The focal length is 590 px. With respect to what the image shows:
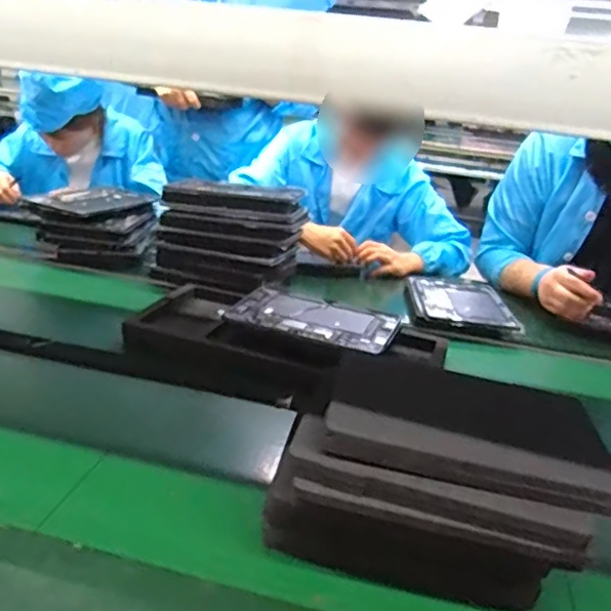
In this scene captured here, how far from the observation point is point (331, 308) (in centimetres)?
98.6

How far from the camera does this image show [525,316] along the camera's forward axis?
1.177m

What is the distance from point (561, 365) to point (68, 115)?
3.914 feet

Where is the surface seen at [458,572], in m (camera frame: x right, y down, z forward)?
(0.134, 0.234, 0.516)

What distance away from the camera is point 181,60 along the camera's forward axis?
363 mm

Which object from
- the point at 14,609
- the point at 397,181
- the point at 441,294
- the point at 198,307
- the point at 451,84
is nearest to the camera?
the point at 451,84

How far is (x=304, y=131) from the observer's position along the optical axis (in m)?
1.481

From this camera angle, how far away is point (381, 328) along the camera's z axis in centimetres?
92.2

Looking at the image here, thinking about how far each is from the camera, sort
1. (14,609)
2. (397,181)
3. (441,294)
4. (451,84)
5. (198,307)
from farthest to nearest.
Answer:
(397,181)
(441,294)
(198,307)
(14,609)
(451,84)

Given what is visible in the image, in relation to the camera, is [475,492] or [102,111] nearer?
[475,492]

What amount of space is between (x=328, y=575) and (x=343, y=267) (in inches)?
33.91

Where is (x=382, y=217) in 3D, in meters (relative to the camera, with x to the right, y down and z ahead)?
(0.198, -0.225, 1.509)

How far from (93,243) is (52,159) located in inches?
21.75

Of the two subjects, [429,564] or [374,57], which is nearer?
[374,57]

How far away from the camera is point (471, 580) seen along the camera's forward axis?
1.691 feet

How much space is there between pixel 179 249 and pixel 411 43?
835 mm

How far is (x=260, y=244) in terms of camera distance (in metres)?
1.078

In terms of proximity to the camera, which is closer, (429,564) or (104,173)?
(429,564)

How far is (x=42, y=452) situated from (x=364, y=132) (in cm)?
102.0

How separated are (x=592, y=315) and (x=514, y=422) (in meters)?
0.691

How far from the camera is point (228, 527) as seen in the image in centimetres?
57.3

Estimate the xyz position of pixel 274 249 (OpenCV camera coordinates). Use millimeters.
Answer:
(-57, -102, 1071)

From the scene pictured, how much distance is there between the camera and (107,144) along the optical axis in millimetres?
1555
